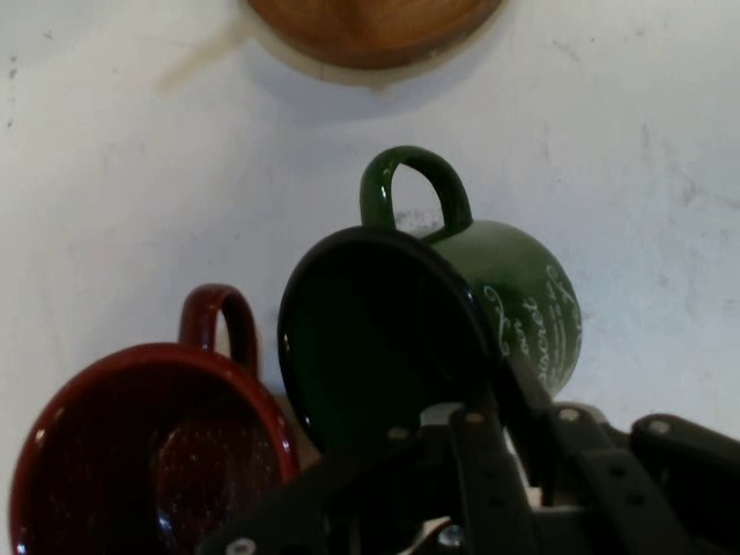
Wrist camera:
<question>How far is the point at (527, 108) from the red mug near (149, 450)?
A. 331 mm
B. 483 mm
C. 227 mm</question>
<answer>C. 227 mm</answer>
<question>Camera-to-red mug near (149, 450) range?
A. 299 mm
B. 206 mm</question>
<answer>A. 299 mm</answer>
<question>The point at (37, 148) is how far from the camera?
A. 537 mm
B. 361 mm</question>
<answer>B. 361 mm</answer>
